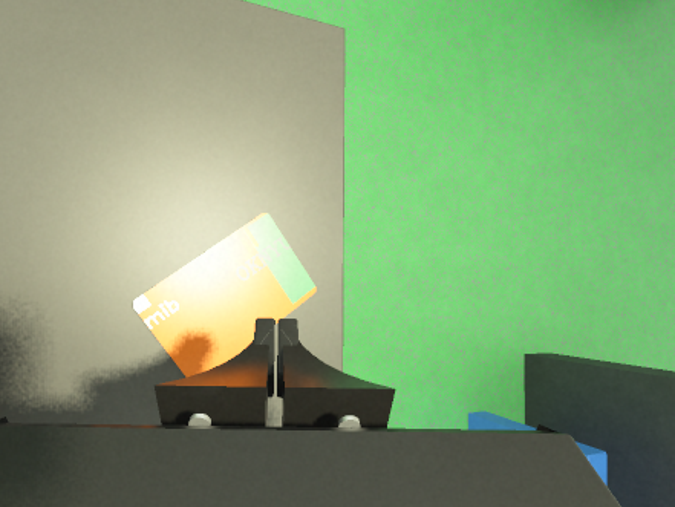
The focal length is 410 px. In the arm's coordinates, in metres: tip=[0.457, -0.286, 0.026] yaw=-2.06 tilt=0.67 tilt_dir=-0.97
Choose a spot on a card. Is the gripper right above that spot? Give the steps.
Card: at (225, 296)
Where the gripper would land if lowered straight down: (225, 316)
Gap right in the image ≈ 0.000 m
Gap up in the image ≈ 0.010 m
Image right, in the arm's axes = (cos(yaw), sin(yaw)) = (cos(-2.06), sin(-2.06)) = (-0.470, -0.883)
Image up, in the arm's axes = (-sin(yaw), cos(yaw)) = (0.883, -0.470)
Move = gap right · image right + gap up · image up = 0.000 · (-0.470, -0.883) + 0.010 · (0.883, -0.470) = (0.009, -0.005) m
Target = tip + move = (0.457, -0.286) + (0.009, -0.005) = (0.466, -0.291) m
Distance to move = √(0.009² + (-0.005)²) = 0.010 m
Lined up (within 0.02 m)? 0.010 < 0.02, so yes
